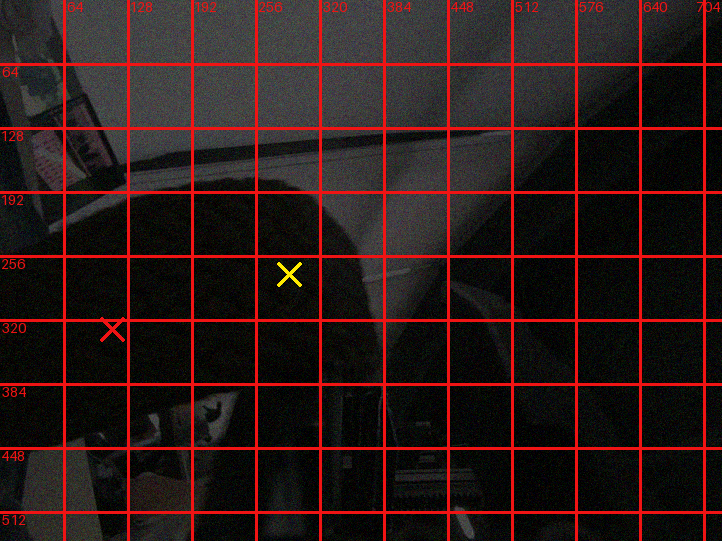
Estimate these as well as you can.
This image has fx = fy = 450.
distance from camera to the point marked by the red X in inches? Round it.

3 in

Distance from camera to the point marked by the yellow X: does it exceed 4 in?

No

